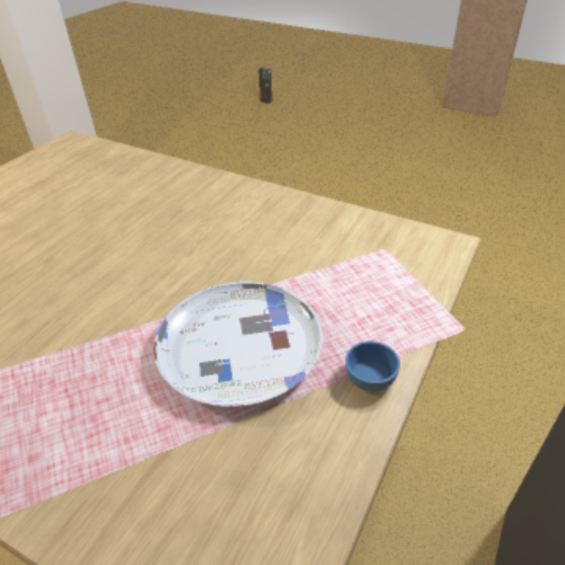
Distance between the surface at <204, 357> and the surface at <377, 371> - 0.242 m
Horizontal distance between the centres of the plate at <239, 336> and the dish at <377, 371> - 0.191 m
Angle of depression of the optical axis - 41°
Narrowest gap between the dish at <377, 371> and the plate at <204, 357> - 0.037 m
